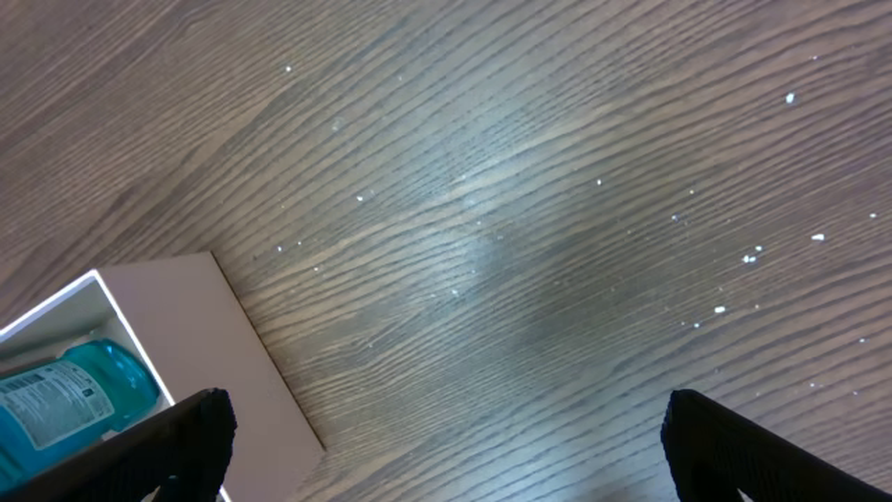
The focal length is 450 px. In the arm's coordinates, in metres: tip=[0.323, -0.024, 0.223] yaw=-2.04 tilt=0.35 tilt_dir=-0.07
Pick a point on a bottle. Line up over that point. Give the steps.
Bottle: pixel (73, 399)
Going straight down, the gripper lands at: (489, 265)
Offset right in the image ≈ -0.292 m
Offset up in the image ≈ -0.098 m
Image right, in the arm's axes = (cos(yaw), sin(yaw)) = (cos(-2.04), sin(-2.04)) = (-0.452, -0.892)
Image up, in the arm's axes = (-sin(yaw), cos(yaw)) = (0.892, -0.452)
Move = offset right × image right + offset up × image up = -0.292 × (-0.452, -0.892) + (-0.098) × (0.892, -0.452) = (0.045, 0.305) m
Target = tip + move = (0.323, -0.024) + (0.045, 0.305) = (0.368, 0.281) m
Length of the move = √(0.045² + 0.305²) = 0.308 m
Lined up before the move (within 0.02 m)? 0.308 ≥ 0.02, so no
